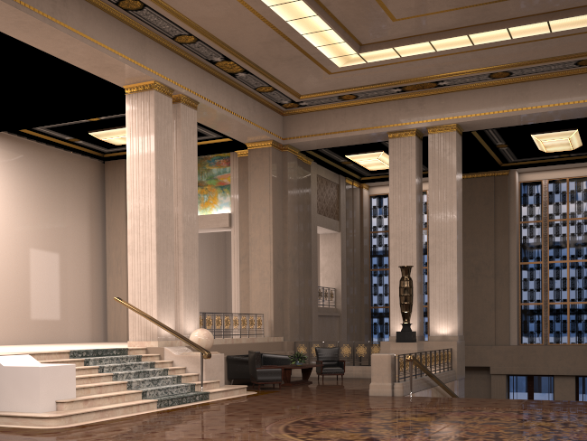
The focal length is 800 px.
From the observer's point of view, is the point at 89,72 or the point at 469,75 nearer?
the point at 89,72

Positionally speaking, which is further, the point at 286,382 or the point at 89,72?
the point at 286,382

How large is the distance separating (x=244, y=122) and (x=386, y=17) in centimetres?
487

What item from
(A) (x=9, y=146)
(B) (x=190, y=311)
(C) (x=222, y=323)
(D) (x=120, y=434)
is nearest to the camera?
(D) (x=120, y=434)

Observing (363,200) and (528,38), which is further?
(363,200)

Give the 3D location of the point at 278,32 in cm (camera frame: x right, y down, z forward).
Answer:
(-32, -375, 1691)

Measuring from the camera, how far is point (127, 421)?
11069mm

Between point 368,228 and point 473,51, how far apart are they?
11306 mm

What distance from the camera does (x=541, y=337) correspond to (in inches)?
1032

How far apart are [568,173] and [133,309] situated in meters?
16.6

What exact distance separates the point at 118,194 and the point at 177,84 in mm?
7244

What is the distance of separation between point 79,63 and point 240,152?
8.03 m

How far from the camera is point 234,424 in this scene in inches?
421

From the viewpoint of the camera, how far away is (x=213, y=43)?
56.3 feet

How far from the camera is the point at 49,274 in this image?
70.2ft

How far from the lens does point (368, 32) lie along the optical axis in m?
17.4

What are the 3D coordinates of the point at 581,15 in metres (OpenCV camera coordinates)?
(5.54, -3.88, 16.56)

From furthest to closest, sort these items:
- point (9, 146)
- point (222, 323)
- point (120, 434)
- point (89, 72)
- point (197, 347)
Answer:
1. point (9, 146)
2. point (222, 323)
3. point (89, 72)
4. point (197, 347)
5. point (120, 434)

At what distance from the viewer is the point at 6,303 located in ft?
64.9

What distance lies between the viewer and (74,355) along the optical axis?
45.3ft

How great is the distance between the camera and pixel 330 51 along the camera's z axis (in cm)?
1811

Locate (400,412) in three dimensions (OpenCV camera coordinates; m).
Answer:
(1.67, 2.97, 12.20)

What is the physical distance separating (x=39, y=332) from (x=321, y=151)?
9641 millimetres
